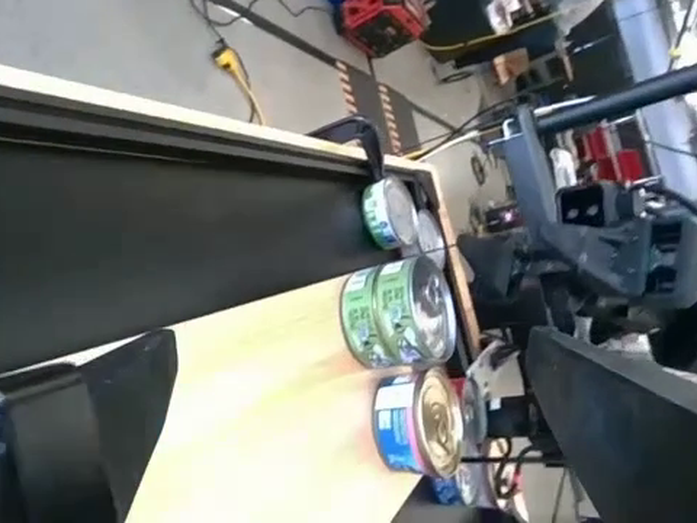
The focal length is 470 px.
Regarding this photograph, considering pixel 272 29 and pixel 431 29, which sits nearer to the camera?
pixel 272 29

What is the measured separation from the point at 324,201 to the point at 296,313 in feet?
0.593

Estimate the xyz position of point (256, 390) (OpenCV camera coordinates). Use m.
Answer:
(-0.056, 0.078, 0.282)

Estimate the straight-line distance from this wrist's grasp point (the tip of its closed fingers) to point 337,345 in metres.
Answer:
0.264

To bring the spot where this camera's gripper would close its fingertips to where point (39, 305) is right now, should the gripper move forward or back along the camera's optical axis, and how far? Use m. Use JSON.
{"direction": "forward", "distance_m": 0.115}

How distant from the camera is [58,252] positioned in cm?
23.9

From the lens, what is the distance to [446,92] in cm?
456.0

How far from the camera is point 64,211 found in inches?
9.72

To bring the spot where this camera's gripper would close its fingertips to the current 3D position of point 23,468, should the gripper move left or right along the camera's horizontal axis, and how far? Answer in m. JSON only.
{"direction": "left", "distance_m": 0.041}

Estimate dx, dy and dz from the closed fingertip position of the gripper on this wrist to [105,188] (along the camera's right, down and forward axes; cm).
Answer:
(-14.8, -6.4, 16.3)

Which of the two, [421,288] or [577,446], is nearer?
[577,446]

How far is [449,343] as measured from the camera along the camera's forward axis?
39.6 centimetres

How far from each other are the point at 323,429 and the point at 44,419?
285 mm

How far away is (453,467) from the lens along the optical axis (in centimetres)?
39.1

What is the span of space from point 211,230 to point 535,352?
0.905ft

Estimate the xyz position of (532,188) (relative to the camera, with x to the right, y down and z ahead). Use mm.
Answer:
(362, -145, 965)

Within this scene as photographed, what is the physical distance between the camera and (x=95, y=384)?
7.2 centimetres

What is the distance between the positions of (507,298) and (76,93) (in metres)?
0.368

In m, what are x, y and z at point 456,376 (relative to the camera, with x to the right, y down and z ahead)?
(0.151, 0.163, 0.676)

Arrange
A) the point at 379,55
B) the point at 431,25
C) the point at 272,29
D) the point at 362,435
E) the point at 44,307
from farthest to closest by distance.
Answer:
the point at 431,25
the point at 379,55
the point at 272,29
the point at 362,435
the point at 44,307

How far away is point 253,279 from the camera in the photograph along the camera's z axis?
0.366 m

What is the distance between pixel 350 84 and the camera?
2.775 meters

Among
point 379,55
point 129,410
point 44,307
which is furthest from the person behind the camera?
point 379,55

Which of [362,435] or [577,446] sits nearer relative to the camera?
[577,446]

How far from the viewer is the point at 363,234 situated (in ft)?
1.786

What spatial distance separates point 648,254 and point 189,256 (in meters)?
0.316

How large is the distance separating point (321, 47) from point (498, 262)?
246.8 cm
